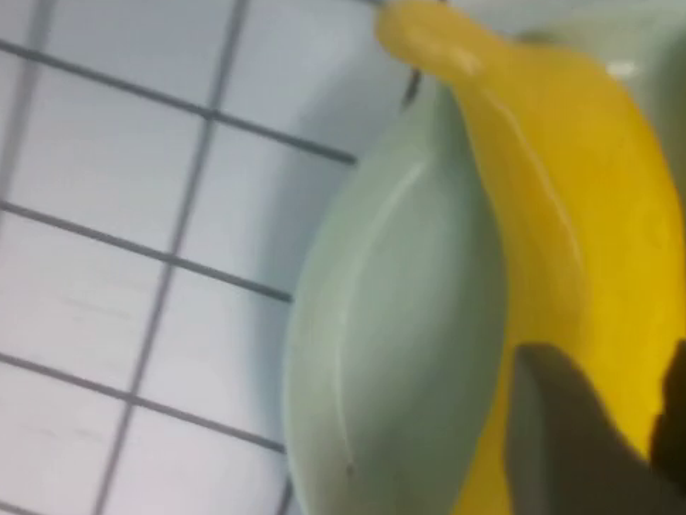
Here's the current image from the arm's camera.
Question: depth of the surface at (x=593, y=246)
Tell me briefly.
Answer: Looking through the camera, the surface at (x=593, y=246) is about 0.190 m away.

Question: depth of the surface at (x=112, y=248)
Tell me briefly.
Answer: Looking through the camera, the surface at (x=112, y=248) is about 0.248 m away.

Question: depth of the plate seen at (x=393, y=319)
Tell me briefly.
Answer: Looking through the camera, the plate seen at (x=393, y=319) is about 0.245 m away.

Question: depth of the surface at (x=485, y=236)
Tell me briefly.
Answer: Looking through the camera, the surface at (x=485, y=236) is about 0.244 m away.

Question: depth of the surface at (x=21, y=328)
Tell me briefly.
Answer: Looking through the camera, the surface at (x=21, y=328) is about 0.249 m away.

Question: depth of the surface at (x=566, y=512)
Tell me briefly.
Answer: Looking through the camera, the surface at (x=566, y=512) is about 0.076 m away.

